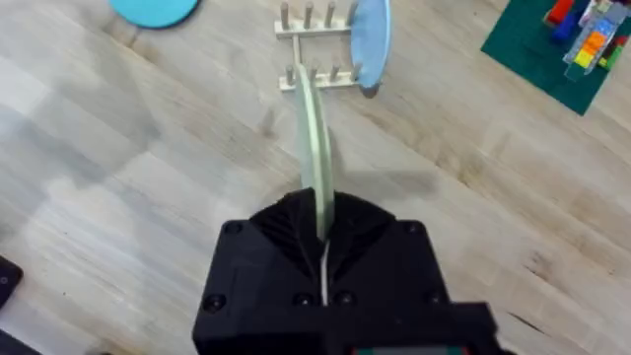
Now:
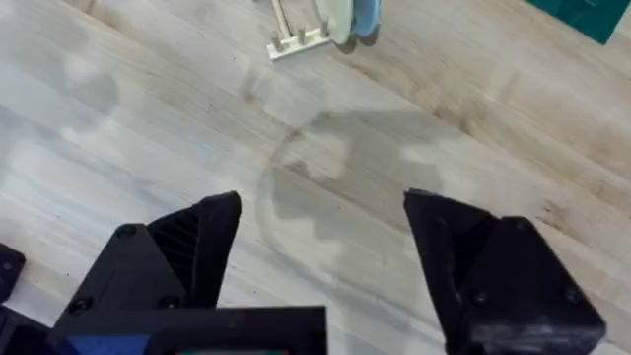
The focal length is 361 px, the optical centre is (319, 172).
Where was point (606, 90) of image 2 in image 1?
[585, 155]
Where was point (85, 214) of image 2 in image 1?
[93, 233]
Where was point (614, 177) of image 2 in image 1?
[594, 234]
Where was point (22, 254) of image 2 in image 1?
[21, 270]
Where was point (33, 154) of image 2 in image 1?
[51, 169]
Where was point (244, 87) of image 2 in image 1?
[264, 124]
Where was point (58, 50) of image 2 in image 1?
[95, 76]
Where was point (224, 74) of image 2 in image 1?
[247, 111]
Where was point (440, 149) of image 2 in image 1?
[439, 196]
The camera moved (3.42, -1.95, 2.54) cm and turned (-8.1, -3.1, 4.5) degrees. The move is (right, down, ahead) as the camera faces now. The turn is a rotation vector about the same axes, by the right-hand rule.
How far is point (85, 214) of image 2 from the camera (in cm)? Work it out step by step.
In image 1: (93, 233)
Lens distortion: small
Corrected for the turn = (93, 233) rotated by (8.1, 3.1, -4.5) degrees = (126, 196)
Parallax in x = 126 − 85 = 41 px
Pixels from centre = 126 − 319 = -193 px
Depth = (focal length × move right − pixels from centre × move ahead) / parallax = (361 × 3.42 − (-193) × 2.54) / 41 = (1234.62 − (-490.22)) / 41 = 1724.84 / 41 = 42.1 cm
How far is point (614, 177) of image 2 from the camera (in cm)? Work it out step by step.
In image 1: (594, 234)
Lens distortion: small
Corrected for the turn = (594, 234) rotated by (8.1, 3.1, -4.5) degrees = (625, 161)
Parallax in y = 161 − 177 = -16 px
Pixels from centre = 161 − 172 = -11 px
Depth = (focal length × move down − pixels from centre × move ahead) / parallax = (361 × (-1.95) − (-11) × 2.54) / (-16) = (-703.95 − (-27.94)) / (-16) = -676.01 / (-16) = 42.3 cm
